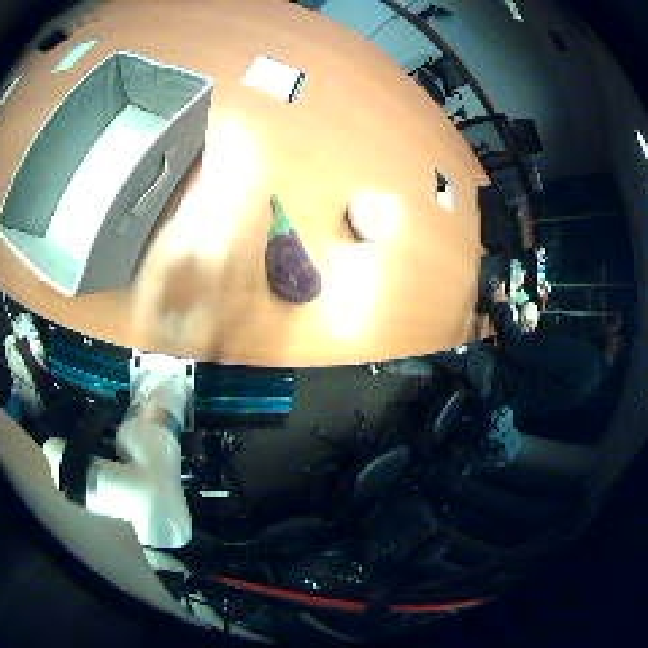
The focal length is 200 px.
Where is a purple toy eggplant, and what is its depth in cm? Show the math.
Pixel: (292, 260)
Endpoints: (266, 263), (301, 244)
Apparent span = sqrt((301 - 266)**2 + (263 - 244)**2) = 40 px
Actual span ~ 7.2 cm
Distance = focal length * actual span / apparent span = 200 * 7.2 / 40 = 36.0 cm
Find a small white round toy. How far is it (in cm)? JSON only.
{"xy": [373, 214], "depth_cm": 45.7}
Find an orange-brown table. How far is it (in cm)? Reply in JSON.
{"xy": [301, 149], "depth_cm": 43.1}
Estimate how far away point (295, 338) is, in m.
0.43
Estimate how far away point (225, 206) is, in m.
0.36
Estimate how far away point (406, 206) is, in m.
0.61
